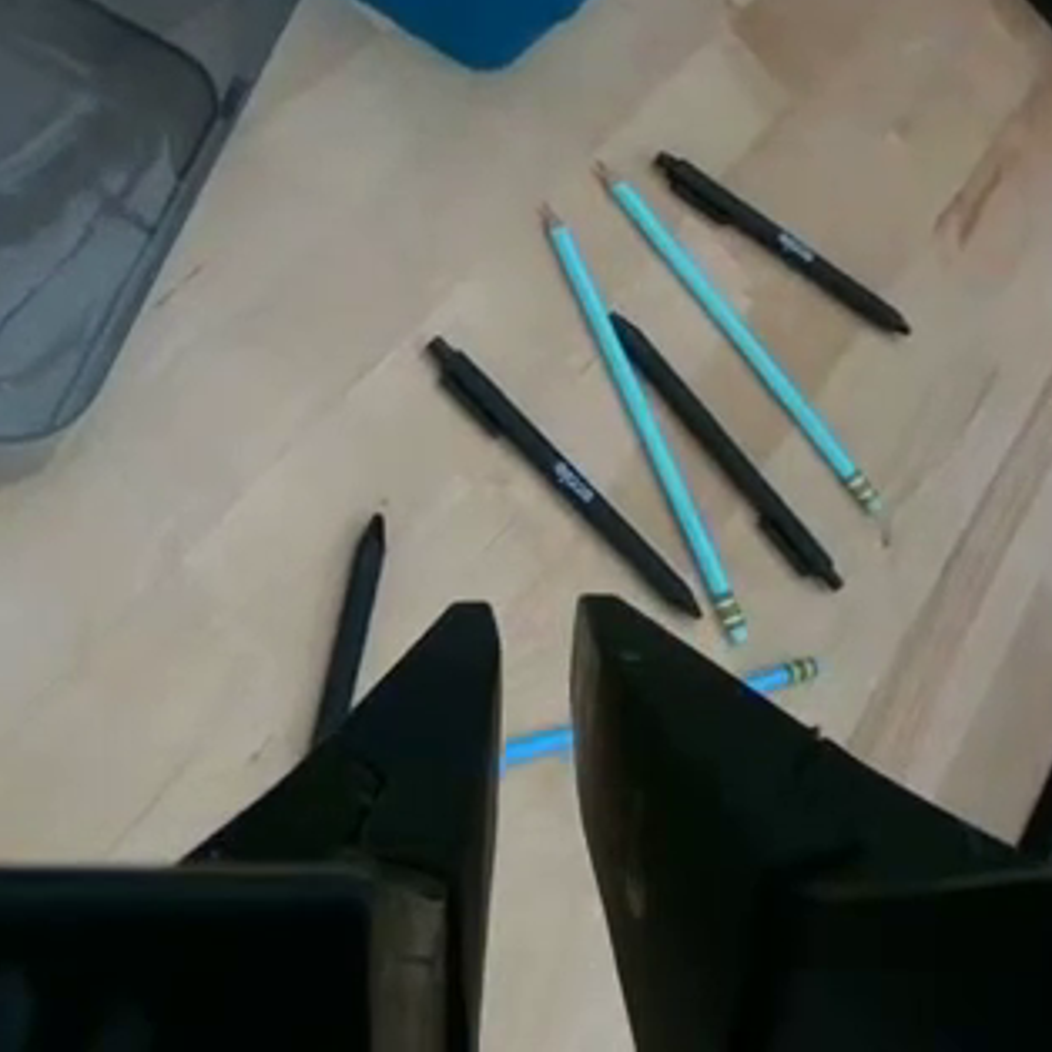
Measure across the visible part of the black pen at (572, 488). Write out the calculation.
Physical size ≈ 14.3 cm
Opposite edges: (431, 347), (698, 615)
Size in pixels = sqrt((698 - 431)^2 + (615 - 347)^2) = 378 px
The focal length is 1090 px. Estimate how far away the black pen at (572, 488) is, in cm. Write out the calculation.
Depth = focal length * physical size / size in pixels = 1090 * 14.3 / 378 = 41.2 cm
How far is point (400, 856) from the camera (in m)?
0.06
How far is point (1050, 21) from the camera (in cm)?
61.1
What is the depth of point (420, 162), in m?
0.42
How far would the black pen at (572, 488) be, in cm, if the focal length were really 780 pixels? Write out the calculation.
Depth = focal length * physical size / size in pixels = 780 * 14.3 / 378 = 29.5 cm
